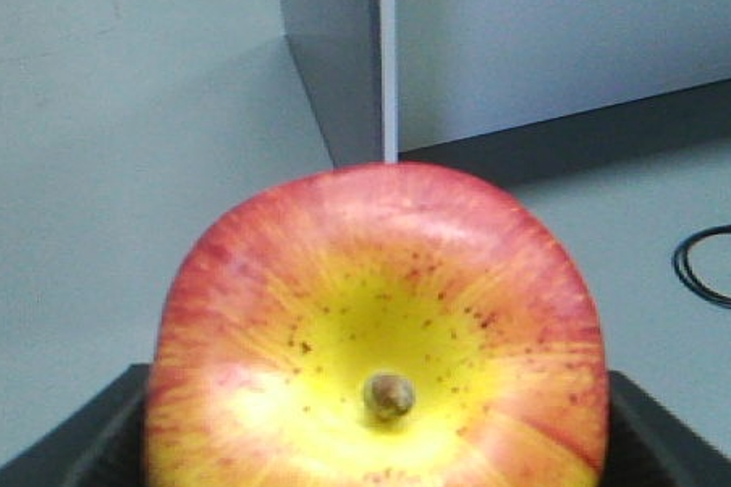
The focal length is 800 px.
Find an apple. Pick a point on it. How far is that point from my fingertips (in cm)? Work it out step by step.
Where the fingertips would meet: pixel (379, 425), depth ≈ 12.0 cm
Apple: pixel (376, 424), depth ≈ 10.3 cm
Ahead = object depth − fingertip depth = 10.3 − 12.0 = -1.7 cm
Right of the fingertips ≈ 0.0 cm
Down from the fingertips ≈ -0.4 cm
Total distance = √(ahead² + right² + down²) = √((-1.7)² + 0.0² + (-0.4)²) = 1.7 cm
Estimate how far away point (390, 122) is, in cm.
112.8
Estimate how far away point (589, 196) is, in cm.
154.4
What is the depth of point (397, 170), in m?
0.137
